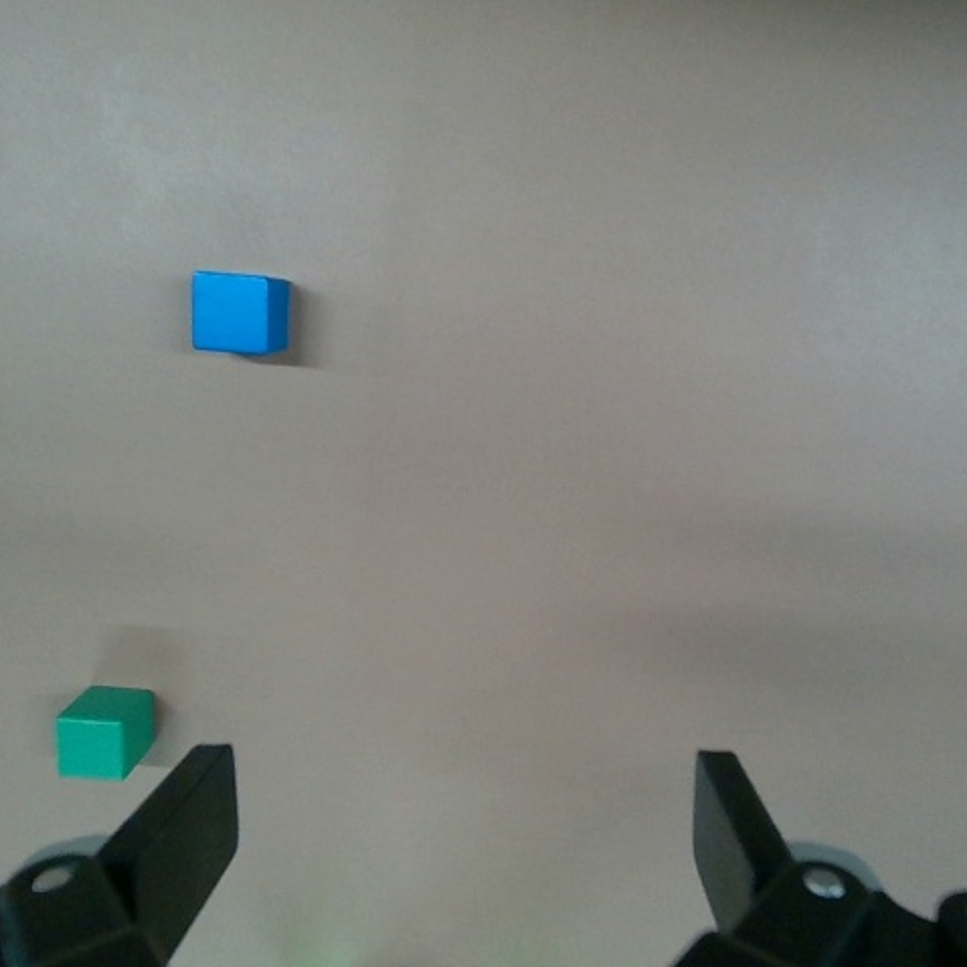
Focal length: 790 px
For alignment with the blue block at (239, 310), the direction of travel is left.
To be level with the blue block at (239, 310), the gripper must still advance 35.3 centimetres.
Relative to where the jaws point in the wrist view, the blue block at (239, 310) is 13.1 centimetres up.
